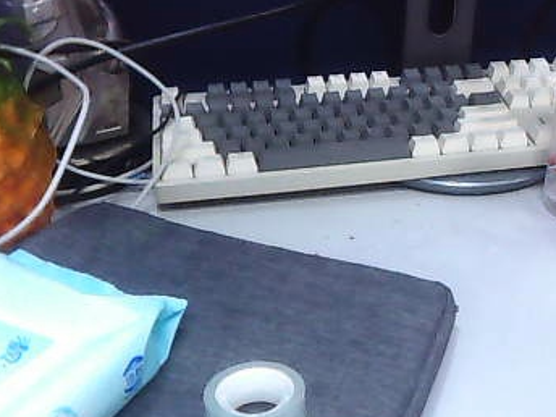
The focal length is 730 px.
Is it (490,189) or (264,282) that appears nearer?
(264,282)

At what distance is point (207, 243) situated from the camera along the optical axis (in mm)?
481

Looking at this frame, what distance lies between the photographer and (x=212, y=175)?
1.800 feet

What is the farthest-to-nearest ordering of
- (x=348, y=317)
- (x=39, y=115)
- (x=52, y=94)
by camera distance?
1. (x=52, y=94)
2. (x=39, y=115)
3. (x=348, y=317)

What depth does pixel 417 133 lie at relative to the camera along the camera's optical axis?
57.9 cm

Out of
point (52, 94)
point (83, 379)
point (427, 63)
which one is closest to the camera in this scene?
point (83, 379)

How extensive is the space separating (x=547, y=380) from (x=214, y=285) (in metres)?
0.198

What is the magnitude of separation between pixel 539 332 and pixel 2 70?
1.194 feet

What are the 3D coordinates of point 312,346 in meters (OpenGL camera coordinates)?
(0.018, -0.074, -0.386)

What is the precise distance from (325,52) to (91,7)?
231 mm

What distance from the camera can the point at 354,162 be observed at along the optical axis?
557 mm

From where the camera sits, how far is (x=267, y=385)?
1.133 feet

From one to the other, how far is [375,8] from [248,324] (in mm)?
394

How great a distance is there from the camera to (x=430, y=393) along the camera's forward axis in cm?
38.1

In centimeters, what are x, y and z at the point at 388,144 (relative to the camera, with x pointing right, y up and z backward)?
(8.6, 5.0, -56.8)

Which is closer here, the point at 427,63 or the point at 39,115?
the point at 39,115

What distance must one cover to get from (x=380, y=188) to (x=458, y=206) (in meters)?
0.064

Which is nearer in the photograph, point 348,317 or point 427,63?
point 348,317

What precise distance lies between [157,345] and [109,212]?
16.5 cm

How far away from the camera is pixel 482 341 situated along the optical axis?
1.367 feet

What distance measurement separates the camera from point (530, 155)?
0.565 metres

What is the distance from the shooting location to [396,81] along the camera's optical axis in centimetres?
64.6

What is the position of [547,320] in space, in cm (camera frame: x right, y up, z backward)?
(16.3, -6.8, -43.0)
